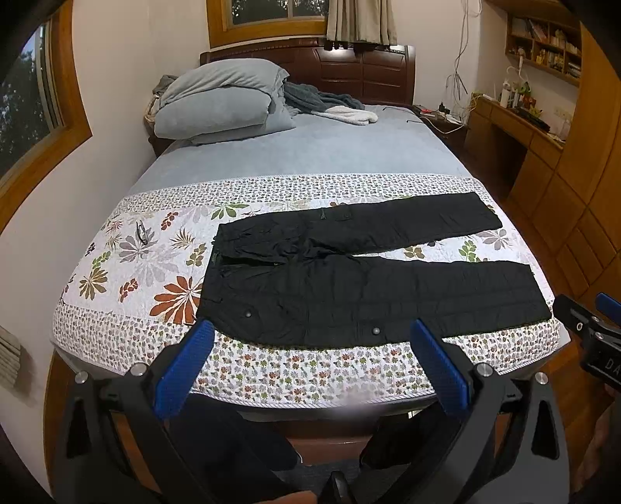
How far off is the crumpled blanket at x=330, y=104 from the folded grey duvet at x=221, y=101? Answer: ~0.710 meters
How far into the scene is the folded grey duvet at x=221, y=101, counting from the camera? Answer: ~0.961 meters
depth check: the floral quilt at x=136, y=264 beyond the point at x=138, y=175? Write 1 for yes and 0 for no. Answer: 0
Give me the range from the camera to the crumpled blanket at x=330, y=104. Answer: ~1.318 meters
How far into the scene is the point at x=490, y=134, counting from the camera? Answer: ~1.532 meters
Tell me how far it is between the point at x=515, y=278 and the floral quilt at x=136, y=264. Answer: ~1.117 meters
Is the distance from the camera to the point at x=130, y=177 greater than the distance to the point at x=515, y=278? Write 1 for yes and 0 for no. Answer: 1
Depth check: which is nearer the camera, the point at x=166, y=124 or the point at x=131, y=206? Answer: the point at x=131, y=206
